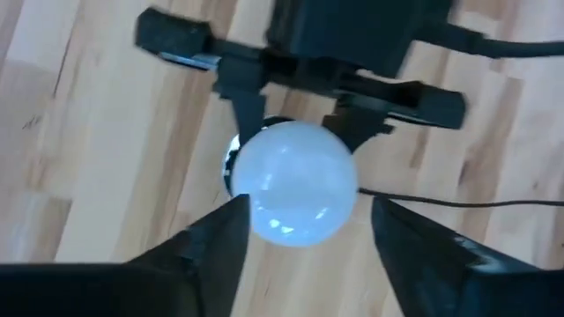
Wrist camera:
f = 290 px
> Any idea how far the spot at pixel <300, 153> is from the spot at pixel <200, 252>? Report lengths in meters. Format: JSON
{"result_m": 0.081}
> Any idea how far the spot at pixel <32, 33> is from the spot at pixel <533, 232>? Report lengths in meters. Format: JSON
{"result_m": 0.511}
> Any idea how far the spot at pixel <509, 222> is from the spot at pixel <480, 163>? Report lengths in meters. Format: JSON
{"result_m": 0.068}
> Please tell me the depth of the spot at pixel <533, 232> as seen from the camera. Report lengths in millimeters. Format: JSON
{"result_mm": 290}
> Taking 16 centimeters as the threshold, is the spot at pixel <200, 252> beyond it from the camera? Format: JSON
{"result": false}
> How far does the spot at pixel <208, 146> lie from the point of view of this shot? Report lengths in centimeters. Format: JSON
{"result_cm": 25.9}
